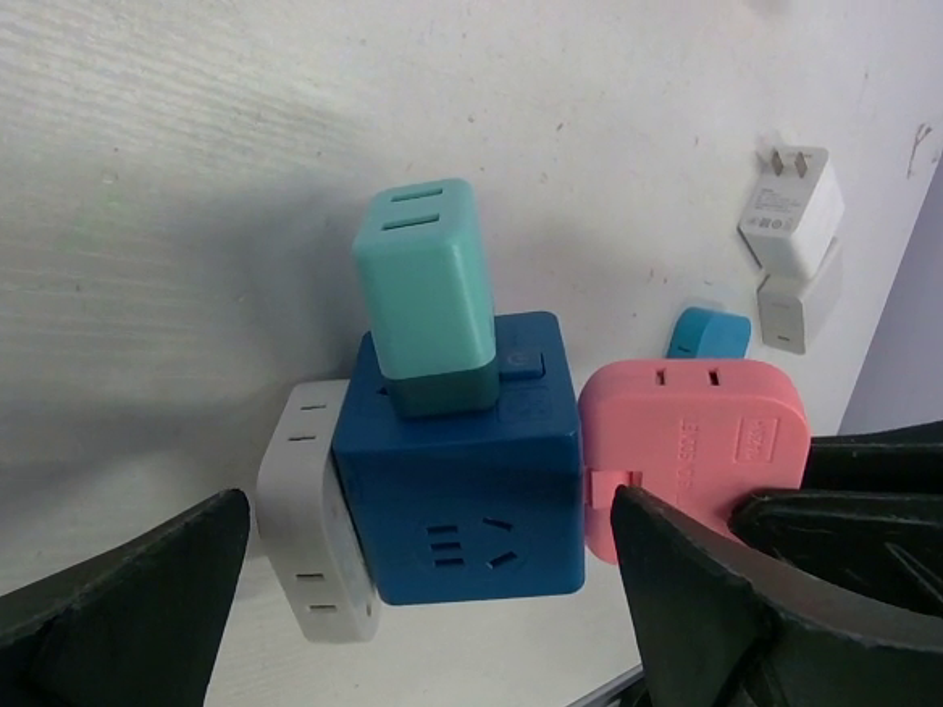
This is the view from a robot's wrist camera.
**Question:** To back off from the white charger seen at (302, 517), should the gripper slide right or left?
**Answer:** right

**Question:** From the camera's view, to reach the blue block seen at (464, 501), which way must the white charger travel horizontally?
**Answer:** right

